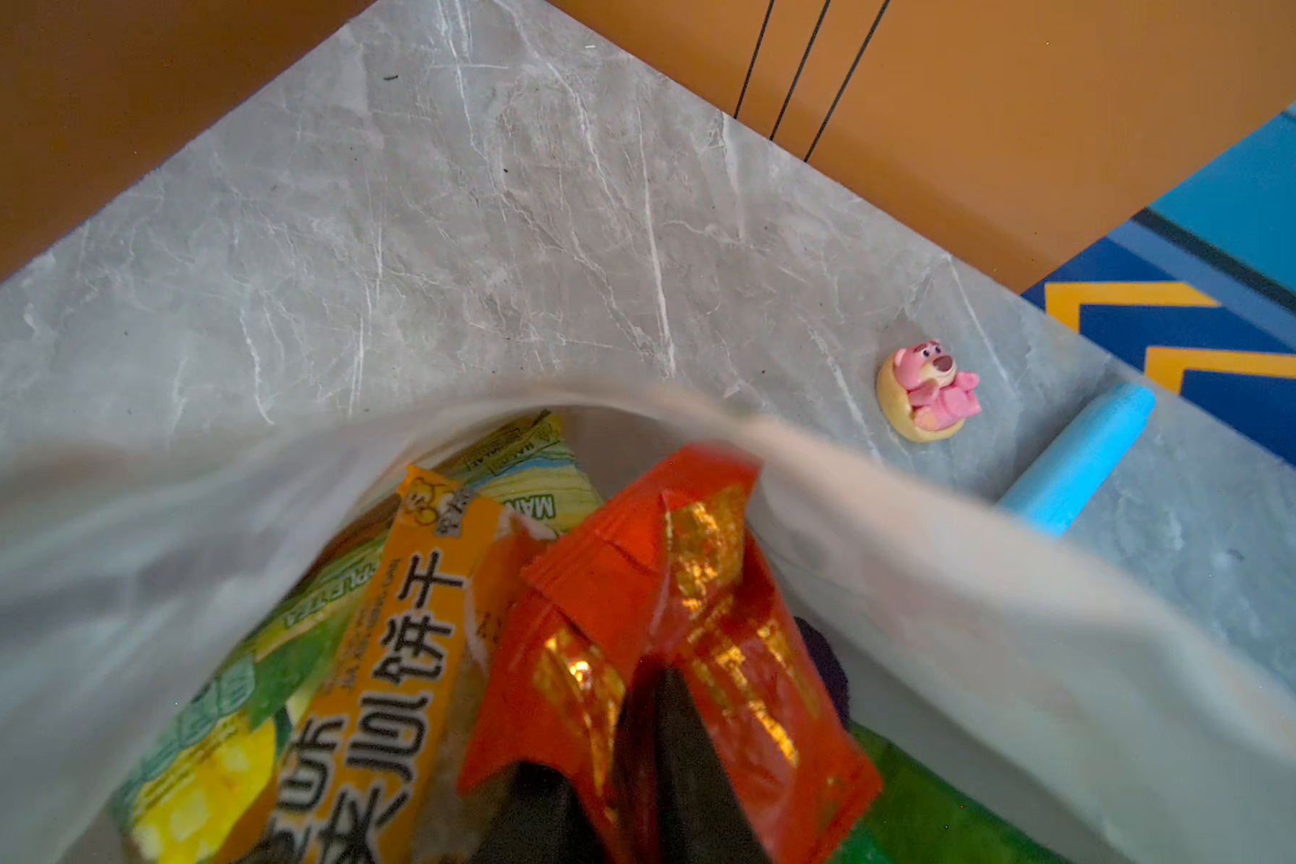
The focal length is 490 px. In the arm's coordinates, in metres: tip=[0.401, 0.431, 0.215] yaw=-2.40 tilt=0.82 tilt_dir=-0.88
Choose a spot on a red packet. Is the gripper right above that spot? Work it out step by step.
Red packet: at (691, 569)
Going straight down, the gripper lands at: (612, 695)
Gap right in the image ≈ 0.015 m
Gap up in the image ≈ 0.022 m
Image right, in the arm's axes = (cos(yaw), sin(yaw)) = (cos(-2.40), sin(-2.40)) = (-0.737, -0.675)
Image up, in the arm's axes = (-sin(yaw), cos(yaw)) = (0.675, -0.737)
Move = gap right × image right + gap up × image up = 0.015 × (-0.737, -0.675) + 0.022 × (0.675, -0.737) = (0.004, -0.026) m
Goal = tip + move = (0.401, 0.431) + (0.004, -0.026) = (0.405, 0.405) m
Length of the move = √(0.004² + (-0.026)²) = 0.026 m
Lined up (within 0.02 m)? 0.026 ≥ 0.02, so no
